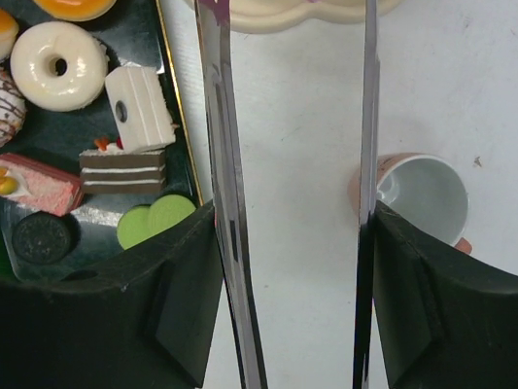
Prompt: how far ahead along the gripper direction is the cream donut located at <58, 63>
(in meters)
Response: 0.180m

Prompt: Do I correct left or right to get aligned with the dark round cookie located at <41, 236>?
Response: Left

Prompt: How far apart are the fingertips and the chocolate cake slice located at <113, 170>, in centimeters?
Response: 22.4cm

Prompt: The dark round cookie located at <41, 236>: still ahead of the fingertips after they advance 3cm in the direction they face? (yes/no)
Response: Yes

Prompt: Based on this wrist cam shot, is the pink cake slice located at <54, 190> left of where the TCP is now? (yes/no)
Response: Yes

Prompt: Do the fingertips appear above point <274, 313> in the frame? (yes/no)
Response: Yes

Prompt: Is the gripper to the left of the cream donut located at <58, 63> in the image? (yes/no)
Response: No

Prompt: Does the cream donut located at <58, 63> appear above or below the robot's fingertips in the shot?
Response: Above

